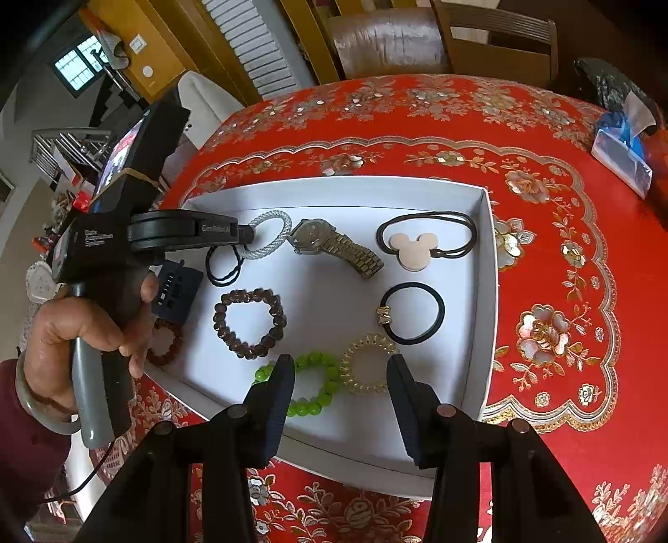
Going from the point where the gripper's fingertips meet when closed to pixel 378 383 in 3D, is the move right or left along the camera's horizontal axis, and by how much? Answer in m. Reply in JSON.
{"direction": "right", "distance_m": 0.026}

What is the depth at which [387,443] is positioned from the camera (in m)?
0.14

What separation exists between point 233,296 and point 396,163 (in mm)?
207

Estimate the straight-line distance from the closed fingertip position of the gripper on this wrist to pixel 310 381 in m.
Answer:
0.05

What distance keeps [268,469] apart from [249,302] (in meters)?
0.14

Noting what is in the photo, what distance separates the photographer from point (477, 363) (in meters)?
0.14

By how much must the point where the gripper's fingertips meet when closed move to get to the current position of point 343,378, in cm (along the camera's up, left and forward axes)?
(-1.8, -0.3, 3.7)

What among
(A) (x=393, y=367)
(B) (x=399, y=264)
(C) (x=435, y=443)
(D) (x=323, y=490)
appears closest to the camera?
(C) (x=435, y=443)

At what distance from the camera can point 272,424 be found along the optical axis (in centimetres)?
7.9

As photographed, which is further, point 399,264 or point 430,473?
point 399,264

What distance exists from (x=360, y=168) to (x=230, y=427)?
258mm

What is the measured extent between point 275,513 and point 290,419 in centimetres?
8.3

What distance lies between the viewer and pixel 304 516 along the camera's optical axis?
13.5 cm

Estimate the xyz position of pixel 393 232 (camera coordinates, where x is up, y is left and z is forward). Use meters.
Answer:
(0.052, -0.045, 0.201)

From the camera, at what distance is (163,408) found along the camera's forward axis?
0.21 m

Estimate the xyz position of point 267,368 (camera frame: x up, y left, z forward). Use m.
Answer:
(-0.053, 0.051, 0.181)

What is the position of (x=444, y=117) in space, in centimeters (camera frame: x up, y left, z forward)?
(23.1, -13.8, 25.2)

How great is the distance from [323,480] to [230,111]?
3.145 ft

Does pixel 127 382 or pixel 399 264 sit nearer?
pixel 127 382

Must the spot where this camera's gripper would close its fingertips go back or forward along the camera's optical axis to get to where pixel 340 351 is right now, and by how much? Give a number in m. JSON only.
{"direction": "forward", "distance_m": 0.048}

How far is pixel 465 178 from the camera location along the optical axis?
0.20 metres

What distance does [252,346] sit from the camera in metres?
0.20

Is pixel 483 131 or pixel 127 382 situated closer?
pixel 127 382

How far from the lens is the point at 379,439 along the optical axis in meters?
0.15

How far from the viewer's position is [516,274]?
0.523 ft

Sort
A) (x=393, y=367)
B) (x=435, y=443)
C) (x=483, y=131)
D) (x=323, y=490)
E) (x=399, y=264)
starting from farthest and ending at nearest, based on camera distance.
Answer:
(x=483, y=131), (x=399, y=264), (x=323, y=490), (x=393, y=367), (x=435, y=443)

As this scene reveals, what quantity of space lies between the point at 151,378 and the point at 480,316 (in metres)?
0.27
